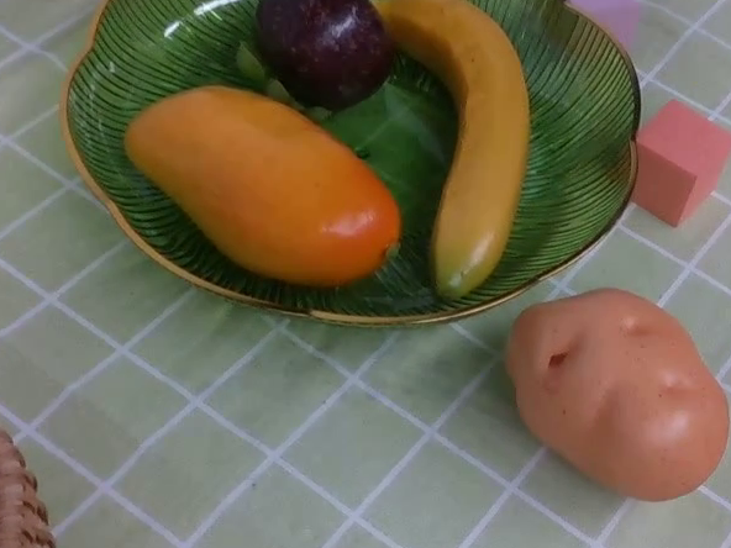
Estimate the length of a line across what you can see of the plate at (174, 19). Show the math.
True size ≈ 24.7 cm
Opposite edges: (70, 69), (634, 169)
Size in pixels = √((634 - 70)² + (169 - 69)²) = 573 px
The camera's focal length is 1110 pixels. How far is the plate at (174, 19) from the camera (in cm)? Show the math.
Distance from the camera = focal length · true size / size in pixels = 1110 · 24.7 / 573 = 47.8 cm
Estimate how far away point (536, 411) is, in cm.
40.5
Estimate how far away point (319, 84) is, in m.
0.491
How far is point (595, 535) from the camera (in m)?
0.423
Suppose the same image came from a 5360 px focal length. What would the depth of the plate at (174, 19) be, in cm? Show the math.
Distance from the camera = focal length · true size / size in pixels = 5360 · 24.7 / 573 = 231.1 cm
